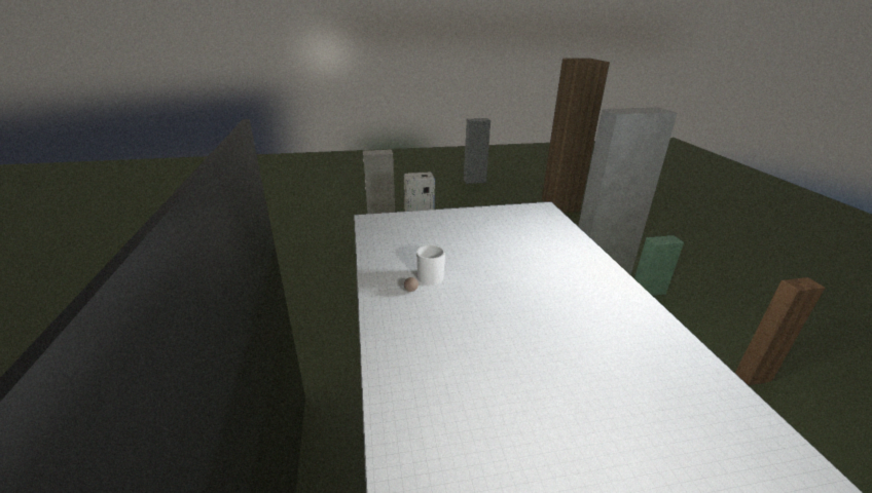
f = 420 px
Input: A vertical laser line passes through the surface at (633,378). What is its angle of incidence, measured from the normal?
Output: 0 degrees.
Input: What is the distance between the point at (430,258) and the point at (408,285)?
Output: 9 cm.
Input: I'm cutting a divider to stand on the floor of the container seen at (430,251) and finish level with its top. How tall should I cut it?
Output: 8 cm.
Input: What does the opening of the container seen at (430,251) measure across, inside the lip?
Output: 7 cm.
